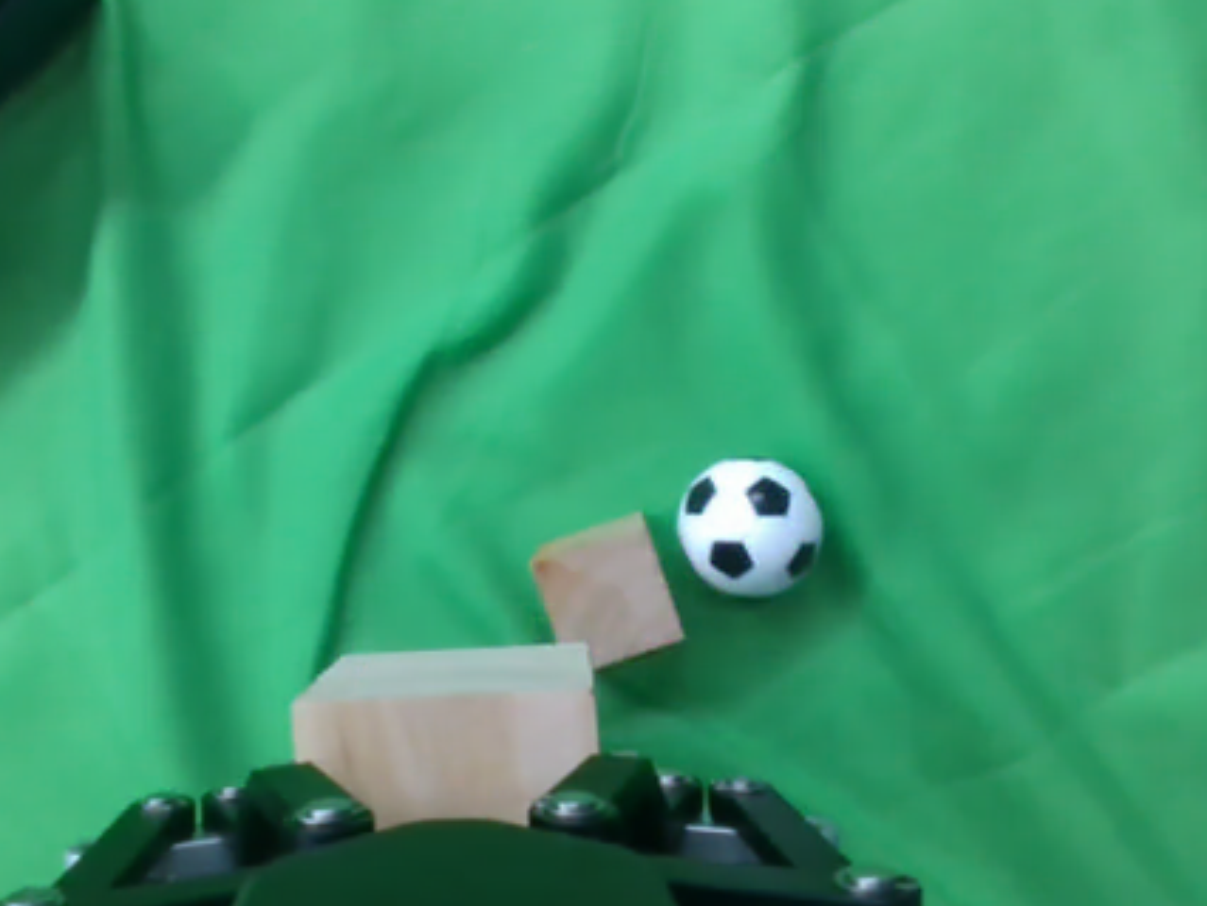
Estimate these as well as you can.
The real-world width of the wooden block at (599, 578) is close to 30 mm.
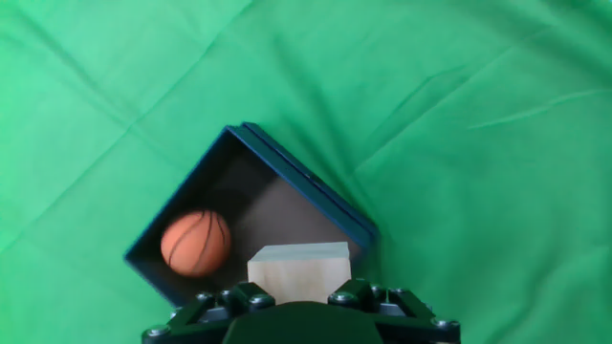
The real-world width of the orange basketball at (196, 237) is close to 59 mm.
